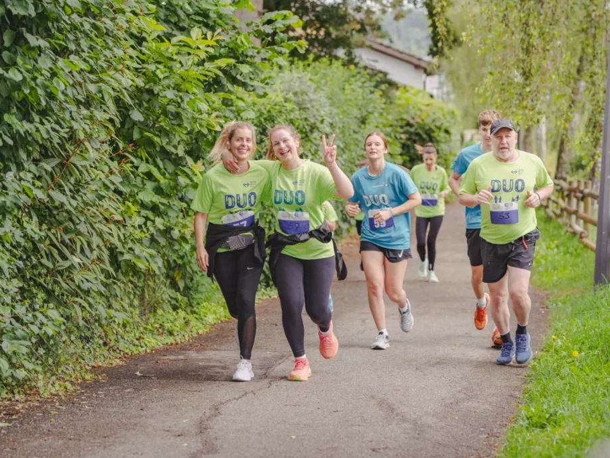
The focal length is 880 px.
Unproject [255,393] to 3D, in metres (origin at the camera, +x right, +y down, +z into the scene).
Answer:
(-0.36, 1.19, 6.35)

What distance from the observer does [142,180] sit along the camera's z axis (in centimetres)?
785

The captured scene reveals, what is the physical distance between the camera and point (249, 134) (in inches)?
263

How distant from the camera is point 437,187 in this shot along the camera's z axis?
12.9 meters

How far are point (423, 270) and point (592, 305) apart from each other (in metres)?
4.31

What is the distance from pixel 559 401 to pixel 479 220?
8.74ft

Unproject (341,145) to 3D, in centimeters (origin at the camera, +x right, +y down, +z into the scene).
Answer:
(67, -152, 1590)

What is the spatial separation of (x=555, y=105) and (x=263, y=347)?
8184 millimetres

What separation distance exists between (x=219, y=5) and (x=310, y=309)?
3.16 metres

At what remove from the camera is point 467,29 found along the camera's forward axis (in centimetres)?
1425

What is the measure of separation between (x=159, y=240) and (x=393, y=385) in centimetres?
259

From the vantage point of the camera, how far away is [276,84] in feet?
41.5

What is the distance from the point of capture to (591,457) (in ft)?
14.4

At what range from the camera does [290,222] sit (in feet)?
22.1

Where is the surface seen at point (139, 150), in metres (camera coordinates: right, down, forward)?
(-1.44, -0.69, 7.63)

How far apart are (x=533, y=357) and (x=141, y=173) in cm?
377

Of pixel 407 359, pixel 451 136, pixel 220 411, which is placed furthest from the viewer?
pixel 451 136

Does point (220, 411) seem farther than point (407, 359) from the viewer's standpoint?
No

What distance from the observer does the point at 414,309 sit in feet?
34.4

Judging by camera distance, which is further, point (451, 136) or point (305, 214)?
point (451, 136)

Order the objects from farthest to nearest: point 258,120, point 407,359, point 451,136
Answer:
point 451,136 > point 258,120 > point 407,359

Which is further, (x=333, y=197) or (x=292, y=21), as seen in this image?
(x=292, y=21)

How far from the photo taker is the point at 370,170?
26.6 feet
